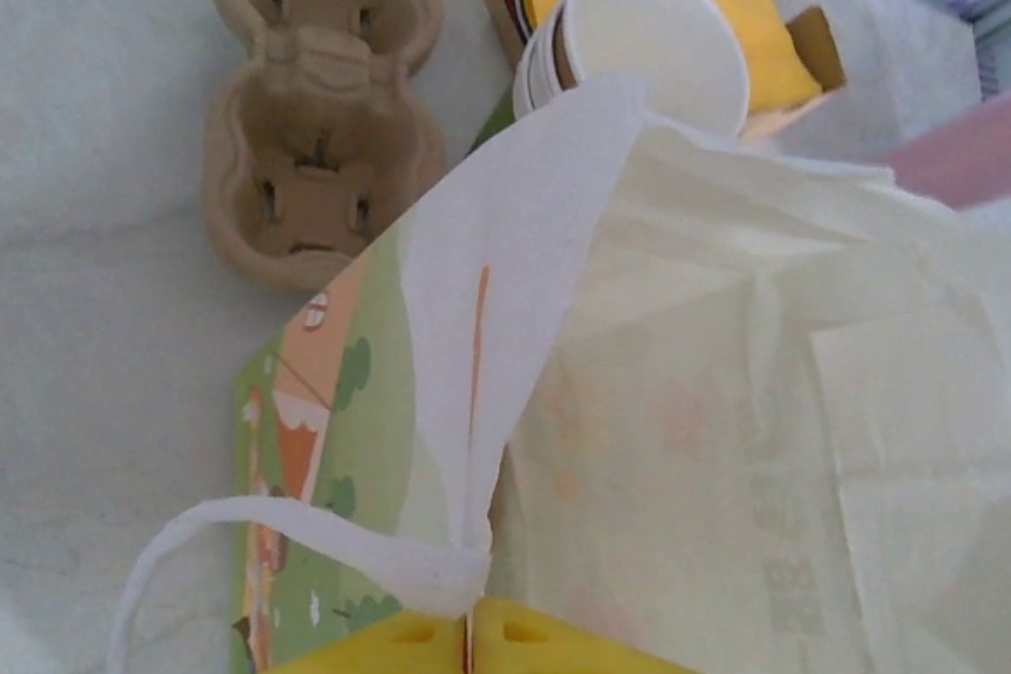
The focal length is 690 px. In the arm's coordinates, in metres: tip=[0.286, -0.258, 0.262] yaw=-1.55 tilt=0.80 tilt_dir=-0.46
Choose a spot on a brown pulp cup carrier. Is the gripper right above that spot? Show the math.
Brown pulp cup carrier: pixel (322, 147)
Spot straight below the gripper: (236, 570)
Offset right in the picture ≈ 0.023 m
Offset up in the picture ≈ 0.198 m
Picture right, in the arm's axes = (cos(yaw), sin(yaw)) = (cos(-1.55), sin(-1.55)) = (0.021, -1.000)
Picture up, in the arm's axes = (-sin(yaw), cos(yaw)) = (1.000, 0.021)
Move = offset right * picture right + offset up * picture up = 0.023 * (0.021, -1.000) + 0.198 * (1.000, 0.021) = (0.198, -0.019) m
Goal = tip + move = (0.286, -0.258) + (0.198, -0.019) = (0.484, -0.277) m
Length of the move = sqrt(0.198^2 + (-0.019)^2) = 0.199 m
Lined up (within 0.02 m)? 0.199 >= 0.02, so no
